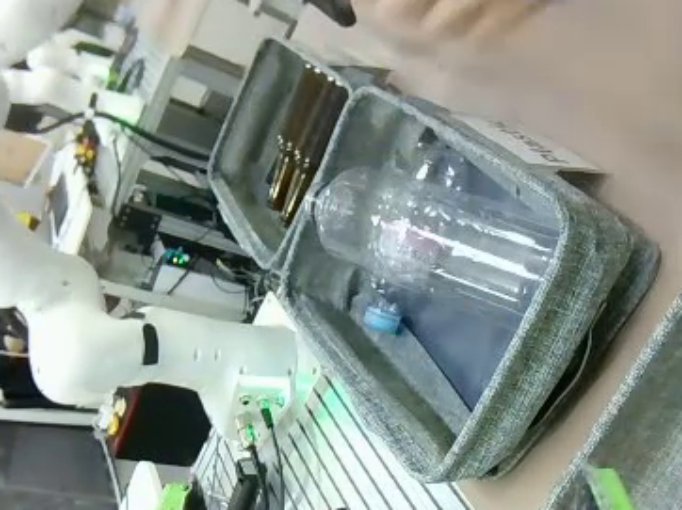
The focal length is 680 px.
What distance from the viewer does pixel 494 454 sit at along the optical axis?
44.6 cm

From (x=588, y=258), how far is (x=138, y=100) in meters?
2.029

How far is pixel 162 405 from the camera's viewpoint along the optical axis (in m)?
2.279

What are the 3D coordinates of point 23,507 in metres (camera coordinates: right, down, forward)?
(-2.004, 1.529, 3.754)

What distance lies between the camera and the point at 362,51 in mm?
838

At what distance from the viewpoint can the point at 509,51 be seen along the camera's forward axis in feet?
1.998

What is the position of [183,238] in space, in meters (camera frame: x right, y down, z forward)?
(-0.581, -0.067, 2.488)

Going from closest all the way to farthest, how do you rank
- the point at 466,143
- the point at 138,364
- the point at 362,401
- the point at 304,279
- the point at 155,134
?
the point at 466,143, the point at 362,401, the point at 304,279, the point at 138,364, the point at 155,134

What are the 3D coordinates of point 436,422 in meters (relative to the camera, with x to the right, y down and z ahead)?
(0.076, 0.133, 0.530)

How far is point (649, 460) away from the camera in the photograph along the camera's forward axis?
375mm

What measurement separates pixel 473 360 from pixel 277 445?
1.871ft

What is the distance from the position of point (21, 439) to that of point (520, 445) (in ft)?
14.053

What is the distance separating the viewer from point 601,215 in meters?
0.415

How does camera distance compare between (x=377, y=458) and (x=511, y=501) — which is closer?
(x=511, y=501)

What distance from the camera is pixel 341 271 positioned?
684 mm

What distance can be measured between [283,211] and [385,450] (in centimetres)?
32.4

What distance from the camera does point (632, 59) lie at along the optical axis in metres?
0.489

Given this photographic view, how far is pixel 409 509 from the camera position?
2.520 ft

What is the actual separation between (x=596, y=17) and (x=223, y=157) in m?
0.568

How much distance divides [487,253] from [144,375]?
60.5 centimetres

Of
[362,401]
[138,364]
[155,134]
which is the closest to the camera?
[362,401]

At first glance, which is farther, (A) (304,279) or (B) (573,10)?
(A) (304,279)

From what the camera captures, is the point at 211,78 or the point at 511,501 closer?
the point at 511,501
